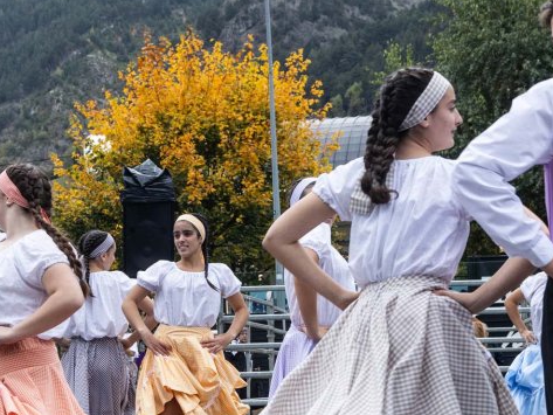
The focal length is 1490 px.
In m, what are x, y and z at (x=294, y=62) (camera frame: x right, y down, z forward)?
(0.54, -4.40, 45.44)

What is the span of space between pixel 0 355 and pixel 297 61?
134 ft

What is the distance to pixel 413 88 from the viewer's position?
5058mm

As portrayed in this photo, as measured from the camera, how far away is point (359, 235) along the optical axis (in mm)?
4964

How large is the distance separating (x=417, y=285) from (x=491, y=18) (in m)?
37.1

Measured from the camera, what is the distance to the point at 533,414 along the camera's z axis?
410 inches

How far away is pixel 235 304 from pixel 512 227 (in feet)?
18.6

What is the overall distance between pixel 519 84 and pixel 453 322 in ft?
118

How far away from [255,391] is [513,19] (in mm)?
25128

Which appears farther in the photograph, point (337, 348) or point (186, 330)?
point (186, 330)

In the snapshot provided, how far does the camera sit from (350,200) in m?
5.02

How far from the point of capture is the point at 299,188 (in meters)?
7.42

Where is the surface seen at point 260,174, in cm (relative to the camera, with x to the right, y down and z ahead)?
(-48, -97, 4413)

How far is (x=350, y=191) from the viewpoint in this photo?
5.04 m

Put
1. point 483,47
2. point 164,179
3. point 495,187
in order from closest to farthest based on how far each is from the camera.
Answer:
point 495,187, point 164,179, point 483,47

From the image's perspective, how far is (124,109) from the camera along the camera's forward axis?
150ft

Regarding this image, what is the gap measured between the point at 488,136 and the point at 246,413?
602 cm

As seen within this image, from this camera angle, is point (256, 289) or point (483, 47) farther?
point (483, 47)

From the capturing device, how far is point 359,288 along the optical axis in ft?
16.4

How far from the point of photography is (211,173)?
146ft

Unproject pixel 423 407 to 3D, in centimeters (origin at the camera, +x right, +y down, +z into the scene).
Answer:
(45, 61, 455)

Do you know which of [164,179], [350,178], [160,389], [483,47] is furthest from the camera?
[483,47]
